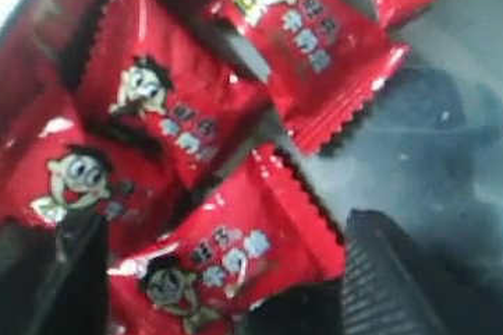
Query: Estimate how much forward motion is left before the fingertips come level with the red candy seen at (257, 242). Use cm. Number only.
Result: 1.0
Query: In the left-right direction, how far is the red candy seen at (257, 242) from the fingers (cm)? Number only. Count right as positive.
Result: 0.5
